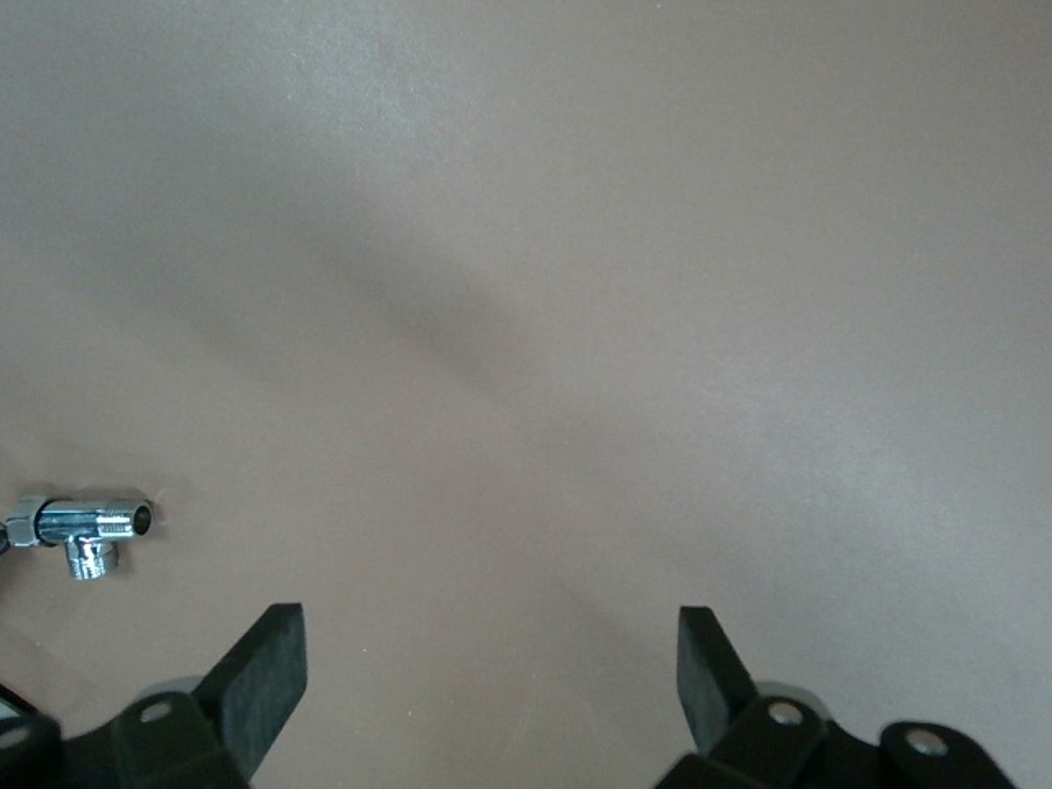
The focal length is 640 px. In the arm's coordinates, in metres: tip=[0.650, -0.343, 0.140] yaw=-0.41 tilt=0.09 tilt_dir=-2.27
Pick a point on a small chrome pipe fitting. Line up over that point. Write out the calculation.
Small chrome pipe fitting: at (89, 526)
Going straight down, the gripper lands at: (516, 481)
Error right in the picture ≈ -0.201 m
Error up in the picture ≈ -0.016 m
Picture right, in the arm's axes = (cos(yaw), sin(yaw)) = (cos(-0.41), sin(-0.41)) = (0.917, -0.399)
Picture up, in the arm's axes = (-sin(yaw), cos(yaw)) = (0.399, 0.917)
Move = error right × picture right + error up × picture up = -0.201 × (0.917, -0.399) + (-0.016) × (0.399, 0.917) = (-0.191, 0.066) m
Target = tip + move = (0.650, -0.343) + (-0.191, 0.066) = (0.459, -0.277) m
Distance to move = √((-0.191)² + 0.066²) = 0.202 m
Lined up to begin with (within 0.02 m)? 0.202 ≥ 0.02, so no
